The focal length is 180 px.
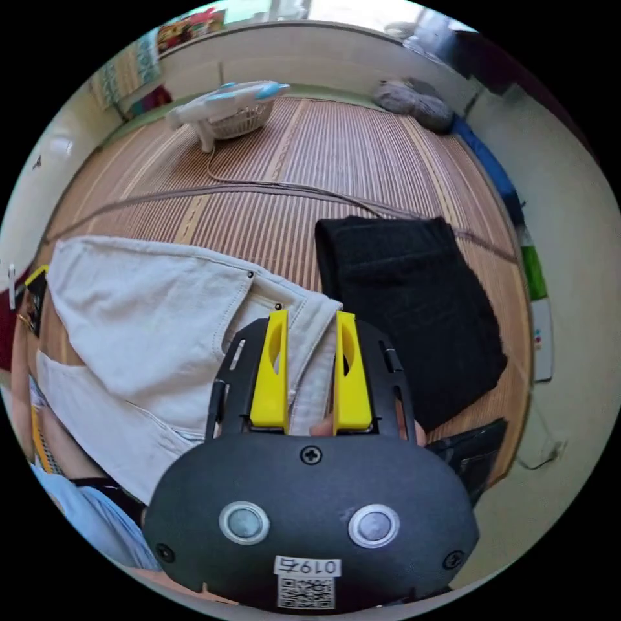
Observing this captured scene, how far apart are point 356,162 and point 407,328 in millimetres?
502

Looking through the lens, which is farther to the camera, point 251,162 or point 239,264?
point 251,162

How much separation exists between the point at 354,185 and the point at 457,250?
304 millimetres

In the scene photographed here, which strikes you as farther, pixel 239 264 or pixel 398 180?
pixel 398 180

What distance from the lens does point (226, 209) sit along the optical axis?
13.94 inches

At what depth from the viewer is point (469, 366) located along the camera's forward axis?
0.294 m

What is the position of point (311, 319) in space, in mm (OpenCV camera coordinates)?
(2, 6, 279)

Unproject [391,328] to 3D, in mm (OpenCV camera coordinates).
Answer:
(136, 20, 287)

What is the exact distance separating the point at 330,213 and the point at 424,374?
38.0 centimetres

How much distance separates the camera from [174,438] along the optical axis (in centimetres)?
23.5

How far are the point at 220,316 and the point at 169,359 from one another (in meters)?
0.129

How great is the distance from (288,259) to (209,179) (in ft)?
1.183

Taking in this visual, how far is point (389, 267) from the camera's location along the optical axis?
11.88 inches

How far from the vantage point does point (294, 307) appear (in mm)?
284

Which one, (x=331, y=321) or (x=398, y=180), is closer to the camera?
(x=331, y=321)

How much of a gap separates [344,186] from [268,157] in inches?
9.54

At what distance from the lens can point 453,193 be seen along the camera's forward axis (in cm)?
44.3

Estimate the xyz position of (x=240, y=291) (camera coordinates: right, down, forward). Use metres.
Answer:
(-0.114, -0.041, 0.287)

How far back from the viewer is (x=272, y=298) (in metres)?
0.294

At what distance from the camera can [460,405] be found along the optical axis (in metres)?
0.279

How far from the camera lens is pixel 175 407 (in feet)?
0.817
